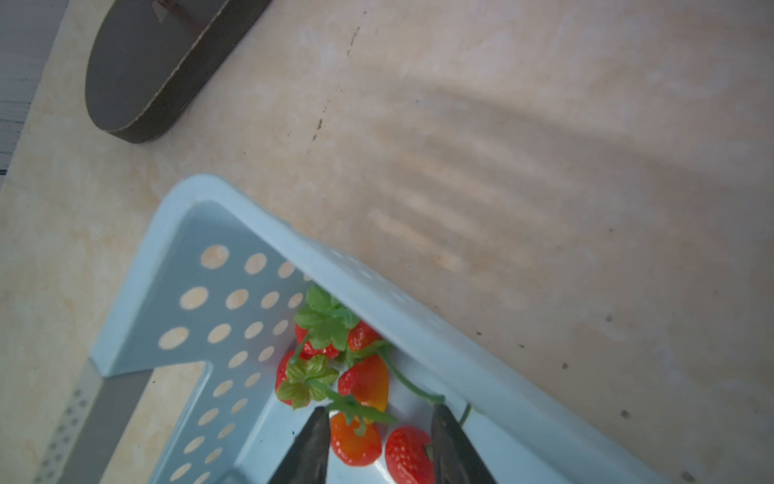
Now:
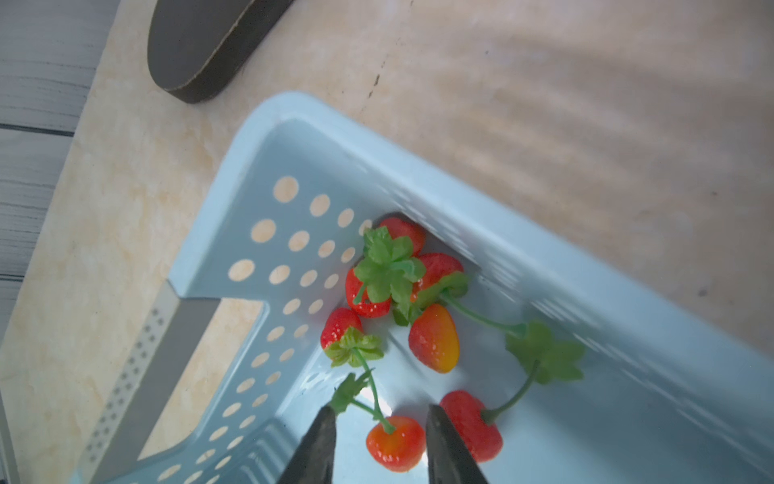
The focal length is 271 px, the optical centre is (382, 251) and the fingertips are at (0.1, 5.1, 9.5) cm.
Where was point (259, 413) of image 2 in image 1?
[214, 468]
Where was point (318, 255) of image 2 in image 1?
[261, 307]
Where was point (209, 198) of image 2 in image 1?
[129, 277]
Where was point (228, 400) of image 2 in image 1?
[175, 463]
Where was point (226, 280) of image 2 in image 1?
[156, 351]
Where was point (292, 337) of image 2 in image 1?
[243, 387]
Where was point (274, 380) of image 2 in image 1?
[228, 432]
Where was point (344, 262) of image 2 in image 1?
[292, 307]
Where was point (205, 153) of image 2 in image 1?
[152, 193]
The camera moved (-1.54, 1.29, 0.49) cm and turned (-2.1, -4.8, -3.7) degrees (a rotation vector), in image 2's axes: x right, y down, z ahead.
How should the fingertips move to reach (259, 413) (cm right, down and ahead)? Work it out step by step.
Match in image 1: (214, 468)
Lens distortion: small
Corrected for the turn = (214, 468) rotated by (2.1, 4.8, 3.7) degrees = (236, 433)
Parallax in x = 236 − 259 = -23 px
Pixels from centre = 236 − 382 = -146 px
Depth = (focal length × move right − pixels from centre × move ahead) ÷ parallax = (271 × (-1.54) − (-146) × 0.49) ÷ (-23) = (-417.34 − (-71.54)) ÷ (-23) = -345.8 ÷ (-23) = 15.0 cm
Right of the camera ≈ -6.8 cm
Down from the camera ≈ 8.3 cm
Offset = (right, down, depth) − fingertips = (-6.8, 8.3, 15.0) − (0.1, 5.1, 9.5) = (-6.9, 3.2, 5.5) cm
Between the fingers? no
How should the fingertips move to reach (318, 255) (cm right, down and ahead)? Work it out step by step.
Match in image 1: (261, 307)
Lens distortion: small
Corrected for the turn = (261, 307) rotated by (2.1, 4.8, 3.7) degrees = (285, 288)
Parallax in x = 285 − 318 = -33 px
Pixels from centre = 285 − 382 = -97 px
Depth = (focal length × move right − pixels from centre × move ahead) ÷ parallax = (271 × (-1.54) − (-97) × 0.49) ÷ (-33) = (-417.34 − (-47.53)) ÷ (-33) = -369.81 ÷ (-33) = 11.2 cm
Right of the camera = (x − centre x) × depth ÷ focal length = (318 − 382) × 11.2 ÷ 271 = -2.6 cm
Down from the camera = (y − centre y) × depth ÷ focal length = (255 − 251) × 11.2 ÷ 271 = 0.2 cm
Offset = (right, down, depth) − fingertips = (-2.6, 0.2, 11.2) − (0.1, 5.1, 9.5) = (-2.7, -4.9, 1.7) cm
Between the fingers? no
